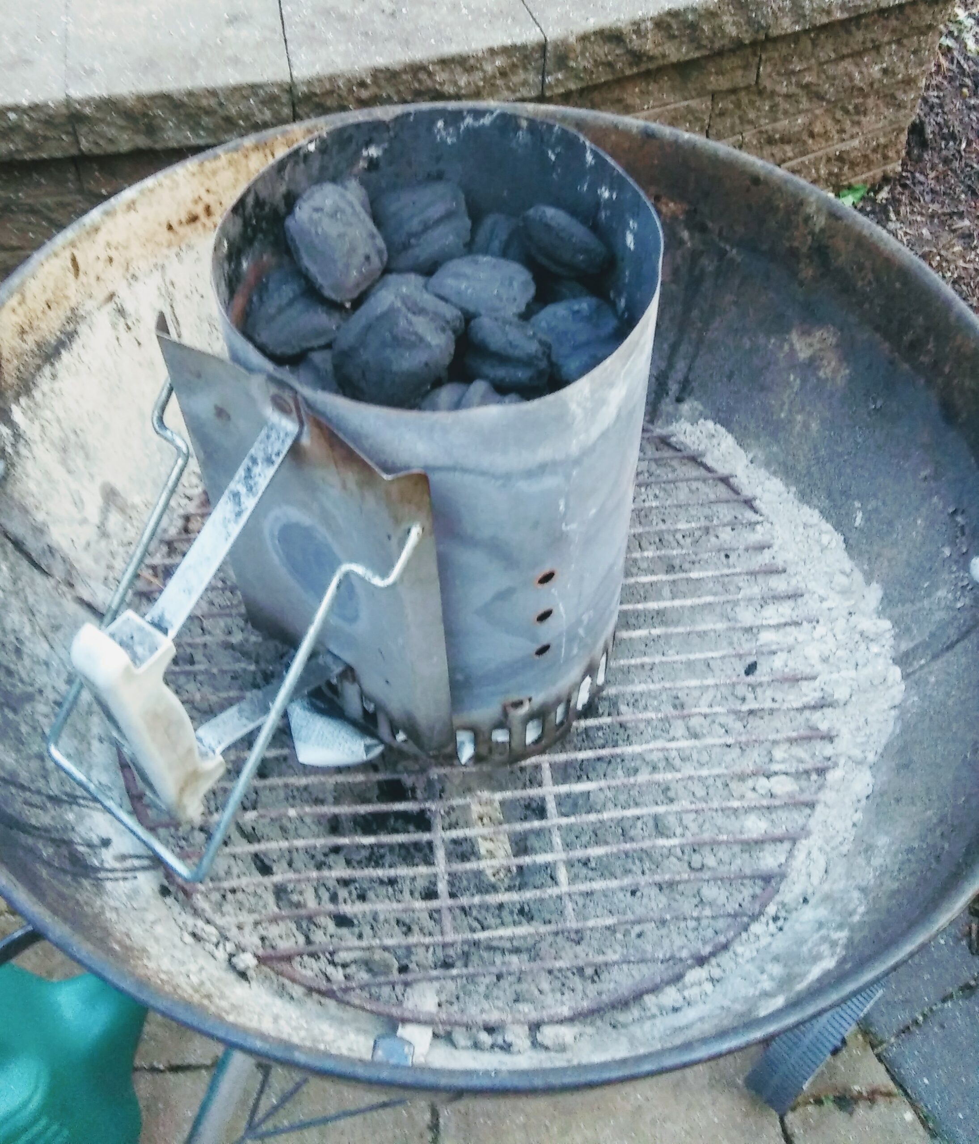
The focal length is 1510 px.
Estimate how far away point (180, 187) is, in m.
0.833
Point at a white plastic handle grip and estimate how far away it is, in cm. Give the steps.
Location: (147, 713)
Endpoints: (90, 624), (202, 813)
Size in pixels = √((202 − 90)² + (813 − 624)²) = 220 px
Actual size ≈ 8.6 cm
Distance = focal length × actual size ÷ size in pixels = 1510 × 8.6 ÷ 220 = 59.0 cm
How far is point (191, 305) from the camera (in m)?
0.874
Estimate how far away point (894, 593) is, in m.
0.832
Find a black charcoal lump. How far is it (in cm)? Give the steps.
Location: (392, 351)
Endpoints: (337, 376), (449, 325)
Size in pixels = √((449 − 337)² + (376 − 325)²) = 123 px
Actual size ≈ 5.4 cm
Distance = focal length × actual size ÷ size in pixels = 1510 × 5.4 ÷ 123 = 66.3 cm
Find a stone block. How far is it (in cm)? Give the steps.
Location: (820, 86)
Endpoints: (712, 120), (932, 49)
Size in pixels = √((932 − 712)² + (120 − 49)²) = 231 px
Actual size ≈ 17.6 cm
Distance = focal length × actual size ÷ size in pixels = 1510 × 17.6 ÷ 231 = 115.0 cm
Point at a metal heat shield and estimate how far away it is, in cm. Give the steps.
Location: (321, 539)
Endpoints: (166, 336), (451, 748)
Size in pixels = √((451 − 166)² + (748 − 336)²) = 501 px
Actual size ≈ 22.3 cm
Distance = focal length × actual size ÷ size in pixels = 1510 × 22.3 ÷ 501 = 67.2 cm
